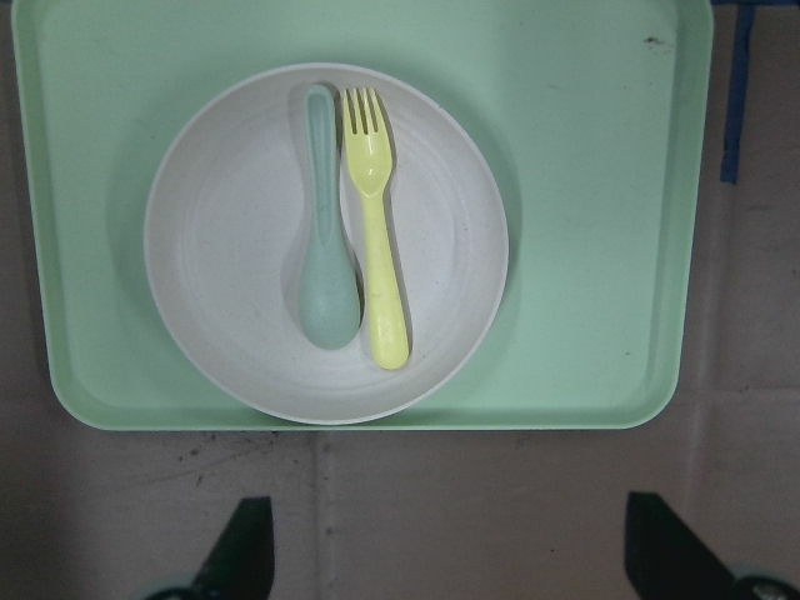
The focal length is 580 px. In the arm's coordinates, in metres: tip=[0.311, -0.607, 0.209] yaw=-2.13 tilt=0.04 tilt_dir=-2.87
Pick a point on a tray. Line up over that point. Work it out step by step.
Tray: at (588, 186)
Where the gripper would land: (416, 356)
Offset right in the picture ≈ 0.102 m
Offset up in the picture ≈ 0.099 m
Picture right, in the arm's axes = (cos(yaw), sin(yaw)) = (cos(-2.13), sin(-2.13)) = (-0.531, -0.848)
Picture up, in the arm's axes = (-sin(yaw), cos(yaw)) = (0.848, -0.531)
Move = offset right × picture right + offset up × picture up = 0.102 × (-0.531, -0.848) + 0.099 × (0.848, -0.531) = (0.030, -0.139) m
New position = tip + move = (0.311, -0.607) + (0.030, -0.139) = (0.341, -0.746) m
Length of the move = √(0.030² + (-0.139)²) = 0.142 m
Lined up to begin with (within 0.02 m)? 0.142 ≥ 0.02, so no
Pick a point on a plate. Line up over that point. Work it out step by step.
Plate: at (224, 250)
Where the gripper would land: (416, 356)
Offset right in the picture ≈ -0.109 m
Offset up in the picture ≈ 0.067 m
Picture right, in the arm's axes = (cos(yaw), sin(yaw)) = (cos(-2.13), sin(-2.13)) = (-0.531, -0.848)
Picture up, in the arm's axes = (-sin(yaw), cos(yaw)) = (0.848, -0.531)
Move = offset right × picture right + offset up × picture up = -0.109 × (-0.531, -0.848) + 0.067 × (0.848, -0.531) = (0.115, 0.057) m
New position = tip + move = (0.311, -0.607) + (0.115, 0.057) = (0.426, -0.550) m
Length of the move = √(0.115² + 0.057²) = 0.128 m
Lined up to begin with (within 0.02 m)? 0.128 ≥ 0.02, so no
